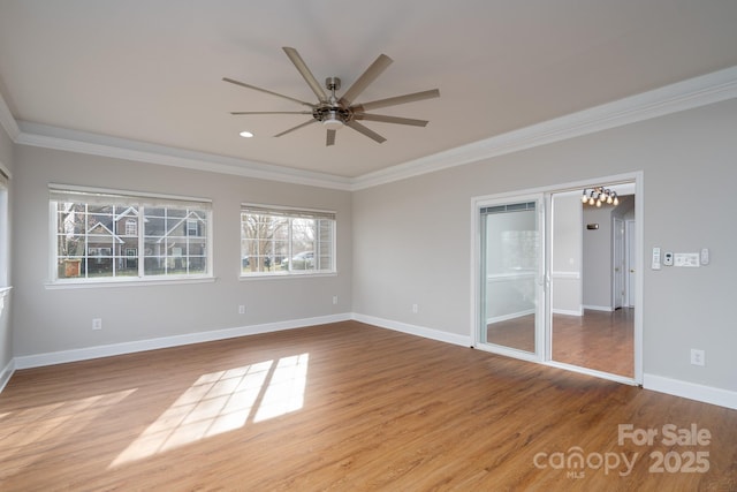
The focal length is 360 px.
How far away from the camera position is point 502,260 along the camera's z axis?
4617 mm

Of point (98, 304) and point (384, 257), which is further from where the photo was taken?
point (384, 257)

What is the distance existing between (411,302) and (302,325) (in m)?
1.92

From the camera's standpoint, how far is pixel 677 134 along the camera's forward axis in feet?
10.4

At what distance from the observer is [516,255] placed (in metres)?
4.50

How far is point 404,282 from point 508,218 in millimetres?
1977

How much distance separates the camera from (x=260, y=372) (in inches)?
151

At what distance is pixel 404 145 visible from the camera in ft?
15.4

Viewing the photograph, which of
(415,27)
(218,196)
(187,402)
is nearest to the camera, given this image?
(415,27)

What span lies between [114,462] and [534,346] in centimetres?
405

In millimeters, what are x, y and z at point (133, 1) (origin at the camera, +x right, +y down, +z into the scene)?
(-1341, -1390, 2043)

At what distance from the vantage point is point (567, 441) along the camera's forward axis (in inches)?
96.2

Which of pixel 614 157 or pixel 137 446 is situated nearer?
pixel 137 446

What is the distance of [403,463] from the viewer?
7.24ft

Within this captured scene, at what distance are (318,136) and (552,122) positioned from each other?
2.61 meters

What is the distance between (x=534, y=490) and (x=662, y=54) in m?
3.04

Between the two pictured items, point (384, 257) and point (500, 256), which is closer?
point (500, 256)

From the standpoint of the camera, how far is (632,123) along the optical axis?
341cm

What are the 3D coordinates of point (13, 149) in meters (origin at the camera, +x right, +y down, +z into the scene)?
(-3.86, -1.05, 3.90)

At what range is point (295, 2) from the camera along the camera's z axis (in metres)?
2.06

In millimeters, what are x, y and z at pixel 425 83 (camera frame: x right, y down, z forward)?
(479, -1366, 3018)

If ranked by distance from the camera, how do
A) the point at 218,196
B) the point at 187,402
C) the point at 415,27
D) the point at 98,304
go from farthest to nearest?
the point at 218,196
the point at 98,304
the point at 187,402
the point at 415,27

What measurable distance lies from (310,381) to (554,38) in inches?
137
